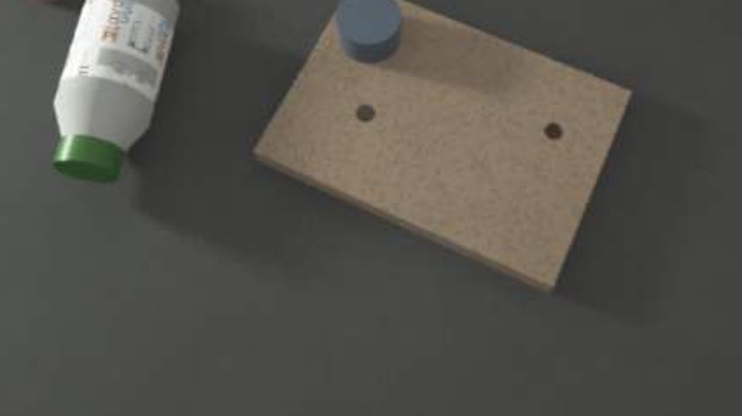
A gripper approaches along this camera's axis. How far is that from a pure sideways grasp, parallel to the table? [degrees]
Roughly 71 deg.
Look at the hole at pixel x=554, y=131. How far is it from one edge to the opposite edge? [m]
Roughly 0.010 m.
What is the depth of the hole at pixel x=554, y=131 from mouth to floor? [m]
Roughly 0.010 m.
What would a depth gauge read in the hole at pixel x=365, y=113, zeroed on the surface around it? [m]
Roughly 0.007 m.
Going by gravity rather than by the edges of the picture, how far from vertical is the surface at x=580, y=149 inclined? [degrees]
Roughly 90 deg.
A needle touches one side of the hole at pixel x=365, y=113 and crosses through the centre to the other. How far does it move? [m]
Roughly 0.010 m.
